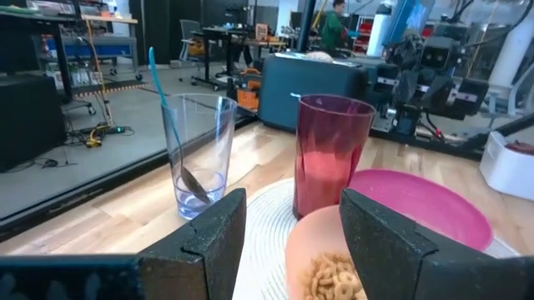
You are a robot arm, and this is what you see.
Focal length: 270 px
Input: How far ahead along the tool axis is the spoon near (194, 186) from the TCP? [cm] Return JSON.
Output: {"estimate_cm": 19.3}
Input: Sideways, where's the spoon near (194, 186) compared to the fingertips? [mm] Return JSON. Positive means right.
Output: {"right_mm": -100}
